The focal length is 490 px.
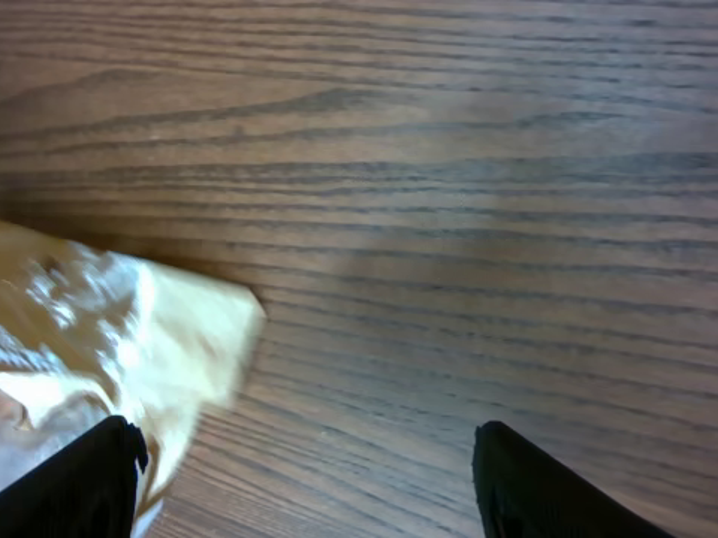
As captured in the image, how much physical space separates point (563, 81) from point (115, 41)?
170 mm

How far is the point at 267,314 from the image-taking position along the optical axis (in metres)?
0.195

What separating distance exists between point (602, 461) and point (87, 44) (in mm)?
254

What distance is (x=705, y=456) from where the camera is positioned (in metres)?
0.161

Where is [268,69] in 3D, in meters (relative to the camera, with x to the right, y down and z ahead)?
(-0.033, -0.073, 0.176)

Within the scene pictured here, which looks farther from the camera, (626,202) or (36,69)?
(36,69)

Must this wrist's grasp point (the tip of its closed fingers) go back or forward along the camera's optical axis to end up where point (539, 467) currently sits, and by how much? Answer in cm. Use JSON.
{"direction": "back", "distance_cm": 1.9}

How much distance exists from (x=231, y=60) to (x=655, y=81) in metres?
0.139

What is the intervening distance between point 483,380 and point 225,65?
15.0 centimetres

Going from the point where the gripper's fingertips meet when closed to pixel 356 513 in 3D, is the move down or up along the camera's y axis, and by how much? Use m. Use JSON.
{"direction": "down", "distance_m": 0.067}

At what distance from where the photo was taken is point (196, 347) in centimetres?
19.7

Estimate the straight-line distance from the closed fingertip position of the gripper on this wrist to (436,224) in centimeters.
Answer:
9.7

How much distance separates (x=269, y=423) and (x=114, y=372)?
70mm

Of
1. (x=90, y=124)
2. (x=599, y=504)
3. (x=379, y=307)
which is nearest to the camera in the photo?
(x=599, y=504)

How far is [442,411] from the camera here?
0.597 ft

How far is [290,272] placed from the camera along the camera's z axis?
188mm

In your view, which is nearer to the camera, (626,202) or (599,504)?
(599,504)

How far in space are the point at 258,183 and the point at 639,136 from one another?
4.99 inches

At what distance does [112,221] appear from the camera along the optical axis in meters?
0.207

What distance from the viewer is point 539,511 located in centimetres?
7.2

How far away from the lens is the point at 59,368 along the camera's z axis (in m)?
0.195

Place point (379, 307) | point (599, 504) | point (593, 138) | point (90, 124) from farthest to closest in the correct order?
point (90, 124)
point (379, 307)
point (593, 138)
point (599, 504)

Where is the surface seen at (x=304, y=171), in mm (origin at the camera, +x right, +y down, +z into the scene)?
(-21, -36, 179)

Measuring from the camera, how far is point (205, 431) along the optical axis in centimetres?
21.5

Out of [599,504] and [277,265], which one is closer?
[599,504]

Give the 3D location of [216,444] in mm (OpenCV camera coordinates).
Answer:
(-65, 79, 214)

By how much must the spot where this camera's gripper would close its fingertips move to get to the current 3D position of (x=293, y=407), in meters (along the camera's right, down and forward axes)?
(-0.019, 0.023, 0.105)
